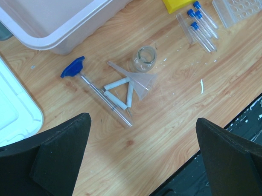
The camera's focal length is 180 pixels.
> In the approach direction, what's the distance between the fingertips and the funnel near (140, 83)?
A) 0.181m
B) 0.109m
A
